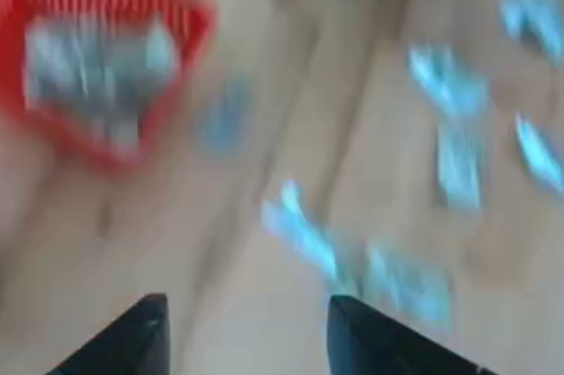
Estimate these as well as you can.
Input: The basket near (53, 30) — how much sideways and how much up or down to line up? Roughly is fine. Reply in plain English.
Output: The offset is 4 in left and 2 in up.
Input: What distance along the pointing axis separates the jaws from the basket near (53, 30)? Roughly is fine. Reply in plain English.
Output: Close to 10 in.
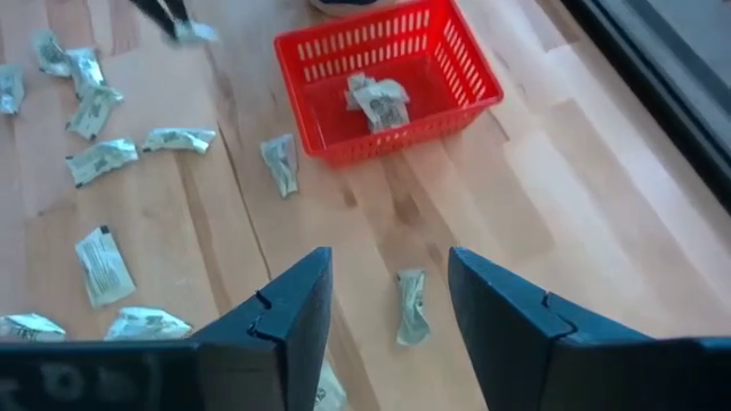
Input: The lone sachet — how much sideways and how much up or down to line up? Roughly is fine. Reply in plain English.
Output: The offset is 1 in right and 4 in down.
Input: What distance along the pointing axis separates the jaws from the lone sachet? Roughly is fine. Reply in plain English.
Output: Close to 5 in.
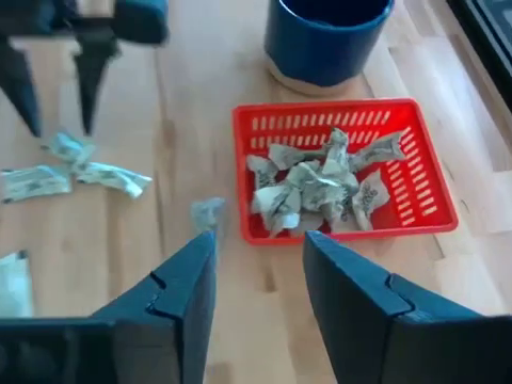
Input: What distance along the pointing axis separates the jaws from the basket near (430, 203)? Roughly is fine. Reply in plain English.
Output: Close to 6 in.
